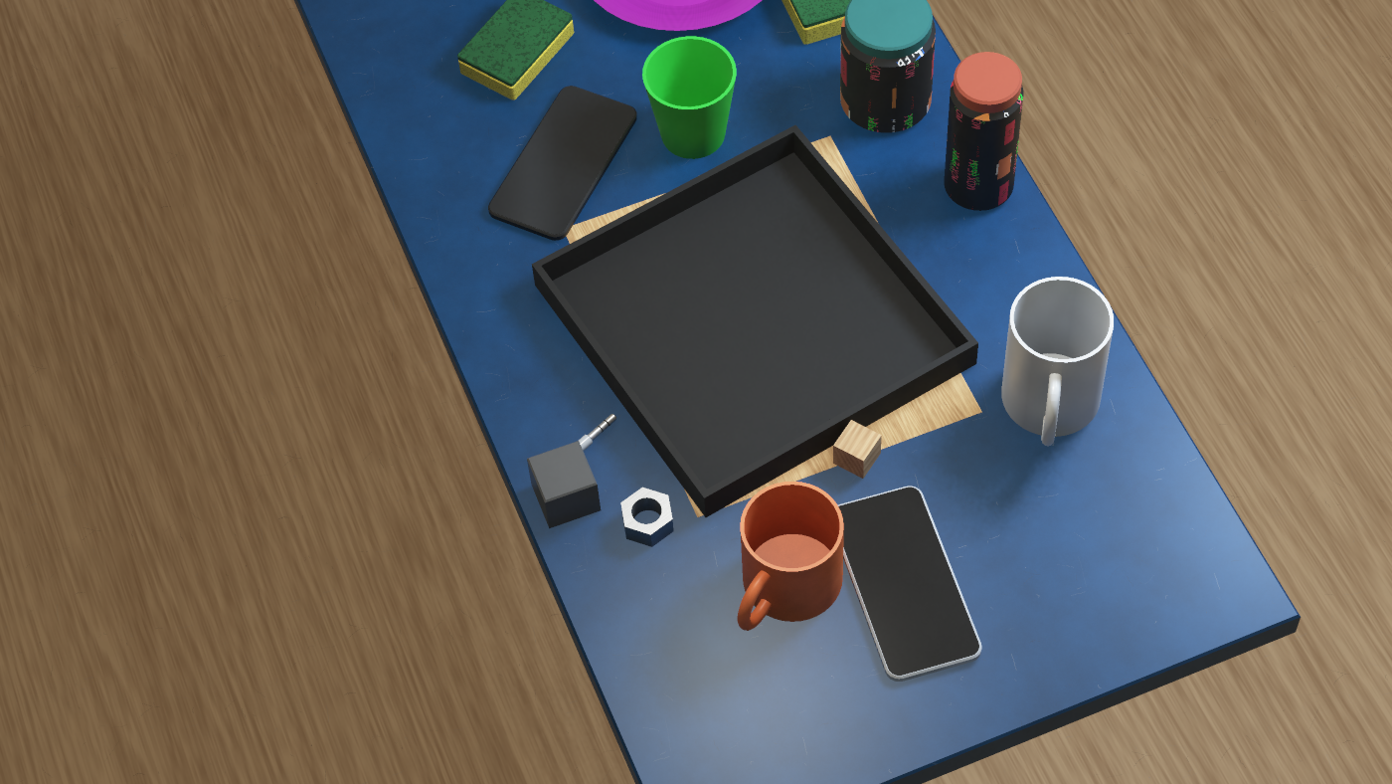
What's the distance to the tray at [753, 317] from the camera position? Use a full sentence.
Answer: The distance from the camera to the tray at [753, 317] is 2.20 meters.
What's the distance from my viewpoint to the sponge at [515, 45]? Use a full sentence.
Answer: Relative to the camera, the sponge at [515, 45] sits at a depth of 2.34 meters.
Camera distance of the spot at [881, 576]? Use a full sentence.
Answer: The estimated depth of the spot at [881, 576] from the camera is 2.05 meters.
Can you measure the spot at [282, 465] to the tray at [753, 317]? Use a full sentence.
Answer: The real-world distance between the spot at [282, 465] and the tray at [753, 317] is approximately 1.03 meters.
